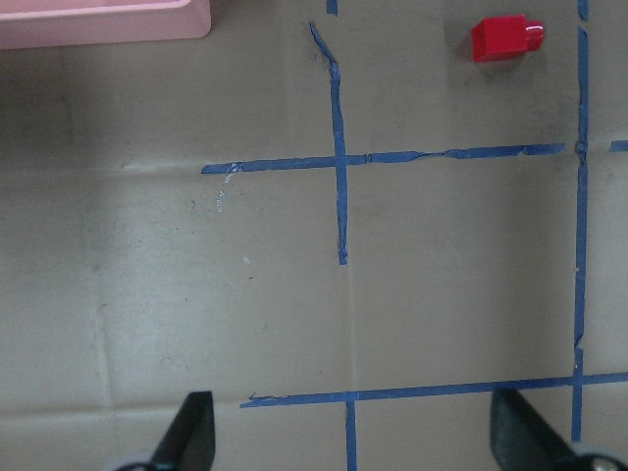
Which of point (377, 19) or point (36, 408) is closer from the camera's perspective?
point (377, 19)

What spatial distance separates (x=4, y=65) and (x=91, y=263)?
19.9 cm

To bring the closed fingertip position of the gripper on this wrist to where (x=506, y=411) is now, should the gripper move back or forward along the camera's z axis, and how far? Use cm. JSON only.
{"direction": "back", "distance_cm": 2.7}

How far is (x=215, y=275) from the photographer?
44.9 centimetres

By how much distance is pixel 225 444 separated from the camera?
47.5 centimetres

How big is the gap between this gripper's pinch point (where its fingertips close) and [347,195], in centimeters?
29.8

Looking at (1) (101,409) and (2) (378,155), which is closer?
(2) (378,155)

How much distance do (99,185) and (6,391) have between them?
0.233 m

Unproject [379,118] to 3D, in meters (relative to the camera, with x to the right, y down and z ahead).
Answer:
(0.060, -0.113, 0.432)

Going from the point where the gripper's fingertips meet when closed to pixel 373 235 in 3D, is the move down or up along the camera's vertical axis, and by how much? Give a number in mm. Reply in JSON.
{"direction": "up", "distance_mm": 59}

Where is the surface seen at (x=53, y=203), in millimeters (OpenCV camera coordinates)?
(-251, -32, 436)

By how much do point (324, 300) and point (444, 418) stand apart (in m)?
0.181

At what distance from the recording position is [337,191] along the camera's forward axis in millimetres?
440

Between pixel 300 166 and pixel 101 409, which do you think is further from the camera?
pixel 101 409

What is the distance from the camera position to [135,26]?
1.180 ft

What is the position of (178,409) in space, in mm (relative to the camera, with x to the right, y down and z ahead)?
(-141, 177, 468)

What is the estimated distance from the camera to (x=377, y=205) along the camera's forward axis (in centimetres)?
44.3

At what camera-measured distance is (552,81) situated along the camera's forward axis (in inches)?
16.99

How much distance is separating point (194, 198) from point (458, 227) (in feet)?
0.849

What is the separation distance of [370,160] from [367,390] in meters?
0.234

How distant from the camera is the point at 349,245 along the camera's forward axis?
448 millimetres

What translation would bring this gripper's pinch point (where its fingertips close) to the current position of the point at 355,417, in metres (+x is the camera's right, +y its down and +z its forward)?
(0.030, 0.130, 0.314)

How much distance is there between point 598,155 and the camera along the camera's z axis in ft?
1.451

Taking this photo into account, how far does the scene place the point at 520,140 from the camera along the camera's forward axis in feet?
1.438

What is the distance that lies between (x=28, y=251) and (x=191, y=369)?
196mm
